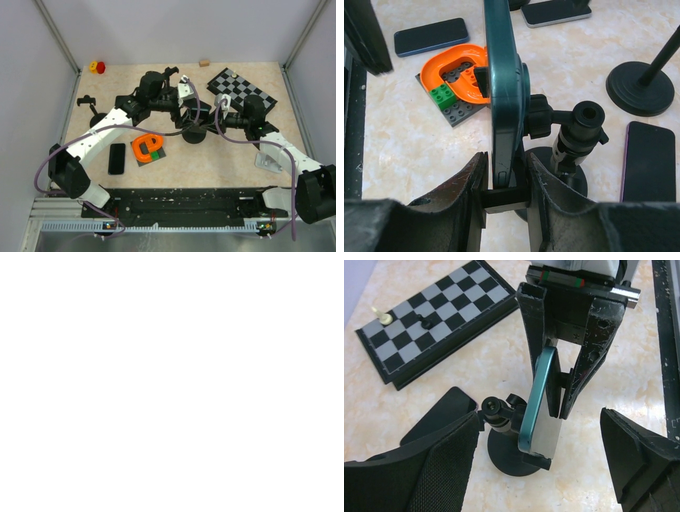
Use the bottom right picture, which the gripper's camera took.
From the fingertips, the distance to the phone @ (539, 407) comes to 13 millimeters.
